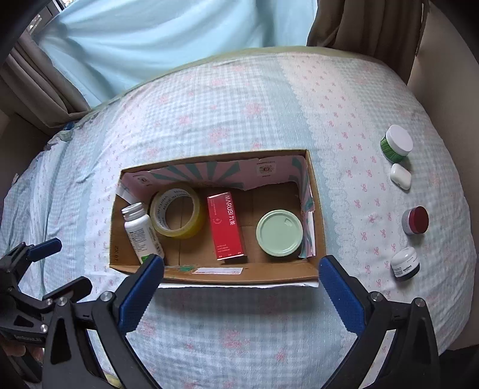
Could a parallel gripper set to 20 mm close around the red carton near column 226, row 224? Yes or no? No
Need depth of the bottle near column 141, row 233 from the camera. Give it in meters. Roughly 0.254 m.
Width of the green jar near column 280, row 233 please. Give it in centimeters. Close to 6.6 cm.
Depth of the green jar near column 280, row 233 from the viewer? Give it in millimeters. The green jar near column 280, row 233 sits about 248 mm away.
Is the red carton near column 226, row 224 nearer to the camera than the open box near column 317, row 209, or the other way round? It's the open box.
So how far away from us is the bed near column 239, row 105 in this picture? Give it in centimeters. 37.4 cm or so.
